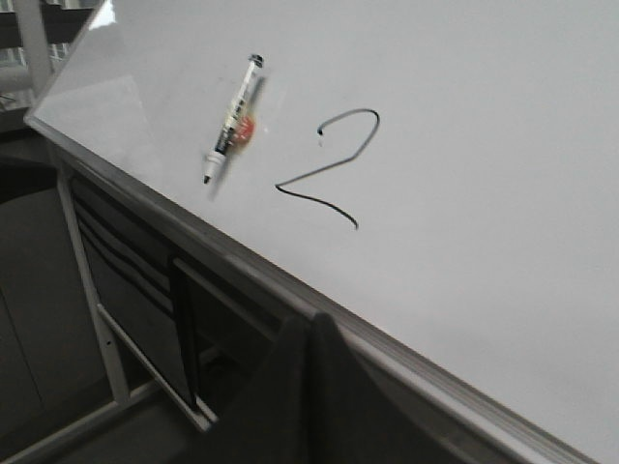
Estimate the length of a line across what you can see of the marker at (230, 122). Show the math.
Actual span ≈ 13.6 cm
Endpoints: (204, 183), (260, 55)
Span in pixels = sqrt((260 - 204)^2 + (183 - 55)^2) = 140 px
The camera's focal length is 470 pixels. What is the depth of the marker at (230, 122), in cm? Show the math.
Depth = focal length * actual span / span in pixels = 470 * 13.6 / 140 = 45.7 cm
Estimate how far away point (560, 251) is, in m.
0.26
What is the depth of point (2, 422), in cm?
114.8
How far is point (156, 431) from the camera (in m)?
1.27
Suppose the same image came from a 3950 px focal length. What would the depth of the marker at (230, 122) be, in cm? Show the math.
Depth = focal length * actual span / span in pixels = 3950 * 13.6 / 140 = 383.7 cm
